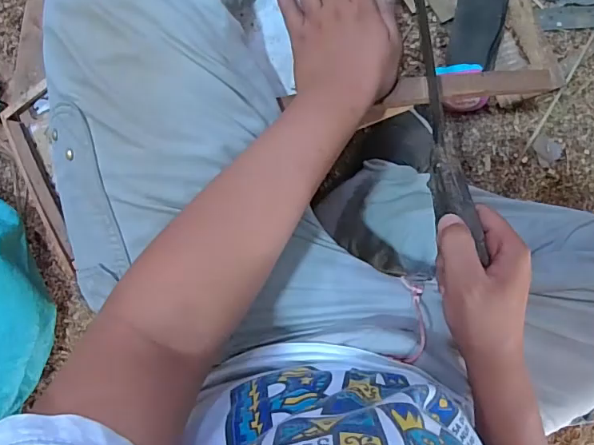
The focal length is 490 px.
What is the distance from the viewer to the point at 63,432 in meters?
0.177

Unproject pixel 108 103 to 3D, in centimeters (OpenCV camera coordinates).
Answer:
(-13.9, -9.0, 33.4)

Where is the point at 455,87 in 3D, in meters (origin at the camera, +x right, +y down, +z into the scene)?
(0.138, -0.127, 0.421)

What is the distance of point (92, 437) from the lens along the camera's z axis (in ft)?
0.594

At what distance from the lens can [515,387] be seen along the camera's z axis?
32.1 centimetres

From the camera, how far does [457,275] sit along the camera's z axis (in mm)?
321

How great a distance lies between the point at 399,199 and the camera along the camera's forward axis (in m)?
0.600

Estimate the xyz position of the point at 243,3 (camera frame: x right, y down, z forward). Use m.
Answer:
(-0.060, -0.214, 0.445)

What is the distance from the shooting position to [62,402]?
19.9cm

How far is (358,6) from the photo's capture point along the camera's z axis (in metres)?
0.405

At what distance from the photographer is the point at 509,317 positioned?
1.053 feet

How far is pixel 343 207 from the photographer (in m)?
0.618

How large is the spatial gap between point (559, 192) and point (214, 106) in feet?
1.877
